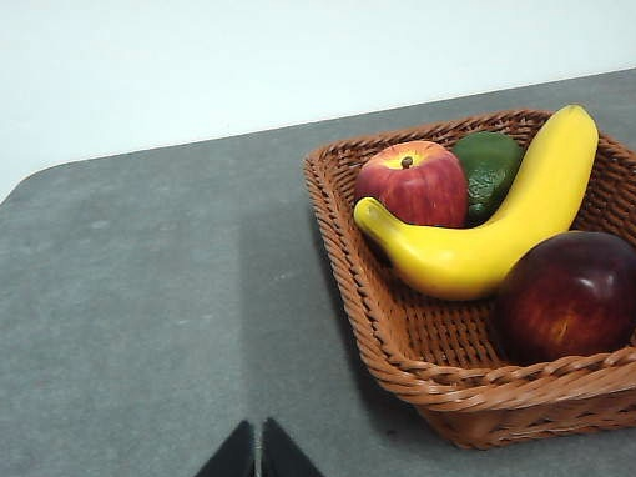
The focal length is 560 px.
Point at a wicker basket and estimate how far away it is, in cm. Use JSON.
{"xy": [428, 350], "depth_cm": 30.0}
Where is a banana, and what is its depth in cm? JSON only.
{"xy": [444, 262], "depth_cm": 29.8}
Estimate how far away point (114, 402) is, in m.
0.32
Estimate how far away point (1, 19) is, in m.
0.62
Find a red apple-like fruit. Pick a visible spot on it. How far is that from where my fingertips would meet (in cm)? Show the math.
Where the fingertips would meet: at (263, 436), depth ≈ 12.3 cm
Red apple-like fruit: at (417, 177), depth ≈ 33.2 cm
Ahead = object depth − fingertip depth = 33.2 − 12.3 = 20.9 cm
Right of the fingertips ≈ 9.1 cm
Down from the fingertips ≈ -10.1 cm
Distance = √(ahead² + right² + down²) = √(20.9² + 9.1² + (-10.1)²) = 24.9 cm
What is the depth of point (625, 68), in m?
0.69
